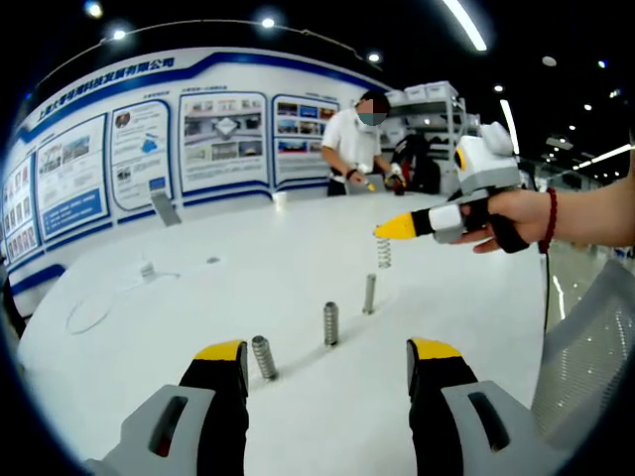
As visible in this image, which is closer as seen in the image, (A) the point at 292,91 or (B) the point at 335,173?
(B) the point at 335,173

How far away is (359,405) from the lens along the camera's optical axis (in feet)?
0.483

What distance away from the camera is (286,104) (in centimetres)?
204.0

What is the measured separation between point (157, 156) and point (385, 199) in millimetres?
2051

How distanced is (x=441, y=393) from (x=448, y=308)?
0.853 feet

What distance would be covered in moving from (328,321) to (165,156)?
217.2cm

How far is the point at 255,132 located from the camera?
6.426 ft

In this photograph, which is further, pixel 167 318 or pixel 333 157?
pixel 333 157

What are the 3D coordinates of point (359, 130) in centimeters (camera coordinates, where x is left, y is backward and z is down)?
(-26.9, -137.5, -82.9)

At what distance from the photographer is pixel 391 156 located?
2.625m

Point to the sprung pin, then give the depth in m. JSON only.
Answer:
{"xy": [264, 357], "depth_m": 0.163}

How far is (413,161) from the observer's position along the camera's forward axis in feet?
7.648

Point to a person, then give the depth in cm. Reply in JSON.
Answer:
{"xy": [357, 144], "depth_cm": 140.8}

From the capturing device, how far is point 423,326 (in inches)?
9.40

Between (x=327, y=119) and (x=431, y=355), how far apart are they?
2889 mm

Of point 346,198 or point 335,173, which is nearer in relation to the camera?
point 346,198

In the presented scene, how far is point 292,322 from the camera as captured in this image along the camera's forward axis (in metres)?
0.264

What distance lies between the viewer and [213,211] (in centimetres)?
196.7

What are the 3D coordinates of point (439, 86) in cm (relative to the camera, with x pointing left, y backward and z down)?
(-128.9, -158.6, -173.9)
